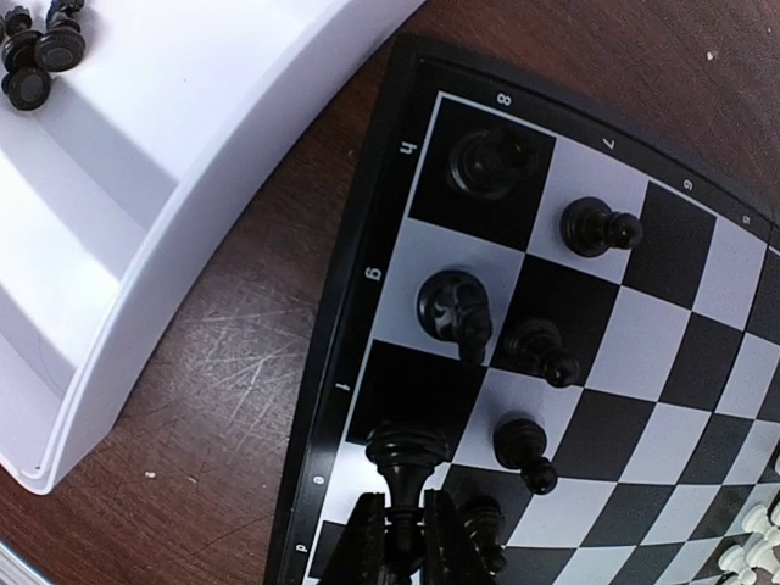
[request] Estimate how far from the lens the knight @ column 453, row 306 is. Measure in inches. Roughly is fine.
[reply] 3
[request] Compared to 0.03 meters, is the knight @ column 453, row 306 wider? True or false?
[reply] False.
